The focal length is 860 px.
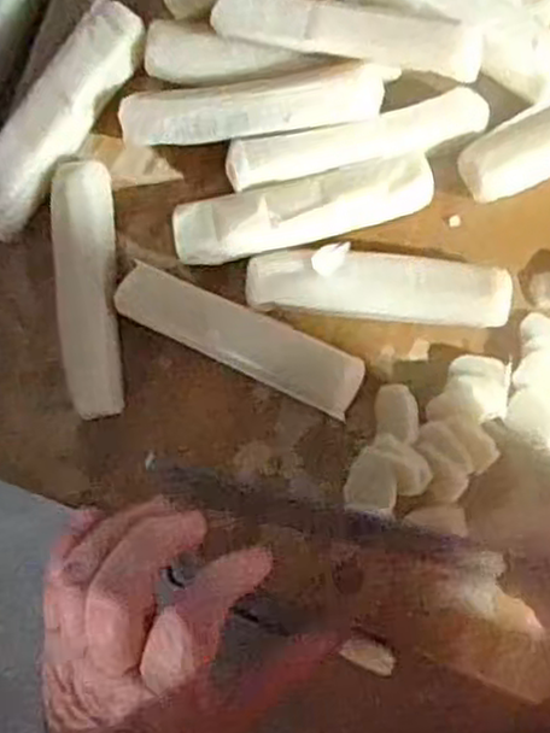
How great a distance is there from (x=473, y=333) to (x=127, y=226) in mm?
194

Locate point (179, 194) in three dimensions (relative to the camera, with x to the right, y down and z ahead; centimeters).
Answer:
(-5.2, -9.2, 47.9)

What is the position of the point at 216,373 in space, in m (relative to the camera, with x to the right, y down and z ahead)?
(-0.031, 0.004, 0.458)

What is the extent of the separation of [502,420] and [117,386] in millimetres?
200

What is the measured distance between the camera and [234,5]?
0.427m

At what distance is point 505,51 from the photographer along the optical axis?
0.419 metres

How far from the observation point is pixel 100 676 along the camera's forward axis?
31.4 cm

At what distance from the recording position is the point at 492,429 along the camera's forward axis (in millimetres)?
430

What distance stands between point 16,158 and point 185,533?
0.810 ft

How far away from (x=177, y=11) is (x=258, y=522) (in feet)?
0.865

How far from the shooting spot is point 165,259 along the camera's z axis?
1.559ft

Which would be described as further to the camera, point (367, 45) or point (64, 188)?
point (64, 188)

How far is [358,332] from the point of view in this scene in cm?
45.3

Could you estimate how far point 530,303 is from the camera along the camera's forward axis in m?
0.442

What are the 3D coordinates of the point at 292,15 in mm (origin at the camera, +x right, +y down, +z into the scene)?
(8, -163, 419)

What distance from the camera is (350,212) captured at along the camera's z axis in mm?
437

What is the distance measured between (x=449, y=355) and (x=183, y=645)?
220 mm

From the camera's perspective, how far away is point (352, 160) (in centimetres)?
44.3

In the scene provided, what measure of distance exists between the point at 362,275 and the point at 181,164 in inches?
4.68

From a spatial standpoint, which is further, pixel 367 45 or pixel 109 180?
pixel 109 180
